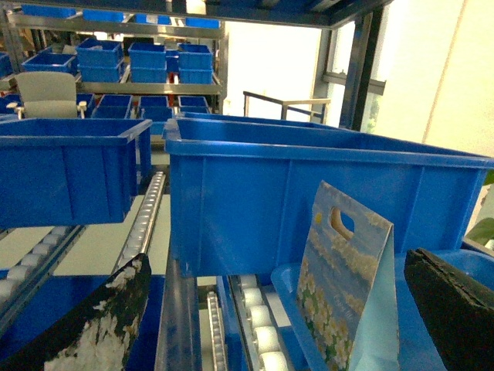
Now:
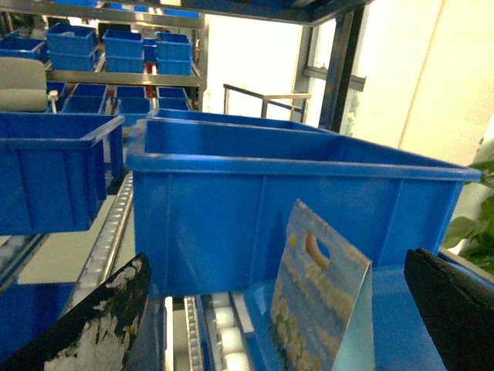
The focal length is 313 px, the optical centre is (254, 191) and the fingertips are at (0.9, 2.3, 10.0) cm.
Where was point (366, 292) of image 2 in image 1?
[389, 251]
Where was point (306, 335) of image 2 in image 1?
[332, 302]
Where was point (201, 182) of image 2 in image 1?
[233, 166]
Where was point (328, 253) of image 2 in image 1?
[352, 225]
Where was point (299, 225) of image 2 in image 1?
[324, 202]
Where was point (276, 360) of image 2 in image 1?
[305, 330]
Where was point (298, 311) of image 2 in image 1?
[324, 283]
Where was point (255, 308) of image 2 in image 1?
[282, 286]
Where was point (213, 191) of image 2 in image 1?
[243, 175]
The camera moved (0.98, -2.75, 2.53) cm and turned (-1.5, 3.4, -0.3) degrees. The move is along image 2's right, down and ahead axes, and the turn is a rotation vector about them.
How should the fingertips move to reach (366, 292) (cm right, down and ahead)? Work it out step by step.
Same point in image 1: (389, 251)
Lens distortion: small
With the camera's turn undone = (389, 251) rotated by (1.5, -3.4, 0.3) degrees = (367, 242)
Disparity in y = 242 - 292 = -50 px
Pixels from centre = 242 - 191 = 51 px
Depth = (focal length × move down - pixels from centre × move ahead) / disparity = (313 × (-2.75) - 51 × 2.53) / (-50) = (-860.75 - 129.03) / (-50) = -989.78 / (-50) = 19.8 cm
Right of the camera = (x - centre x) × depth / focal length = (366 - 254) × 19.8 / 313 = 7.1 cm
Down from the camera = (y - centre y) × depth / focal length = (292 - 191) × 19.8 / 313 = 6.4 cm
Offset = (right, down, depth) - fingertips = (7.1, 6.4, 19.8) - (0.9, 2.3, 10.0) = (6.2, 4.1, 9.8) cm
Between the fingers? no
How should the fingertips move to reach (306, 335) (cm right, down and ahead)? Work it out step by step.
Same point in image 1: (332, 302)
Lens distortion: small
With the camera's turn undone = (332, 302) rotated by (1.5, -3.4, 0.3) degrees = (311, 292)
Disparity in y = 292 - 335 = -43 px
Pixels from centre = 292 - 191 = 101 px
Depth = (focal length × move down - pixels from centre × move ahead) / disparity = (313 × (-2.75) - 101 × 2.53) / (-43) = (-860.75 - 255.53) / (-43) = -1116.28 / (-43) = 26.0 cm
Right of the camera = (x - centre x) × depth / focal length = (306 - 254) × 26.0 / 313 = 4.3 cm
Down from the camera = (y - centre y) × depth / focal length = (335 - 191) × 26.0 / 313 = 12.0 cm
Offset = (right, down, depth) - fingertips = (4.3, 12.0, 26.0) - (0.9, 2.3, 10.0) = (3.4, 9.7, 16.0) cm
Between the fingers? no
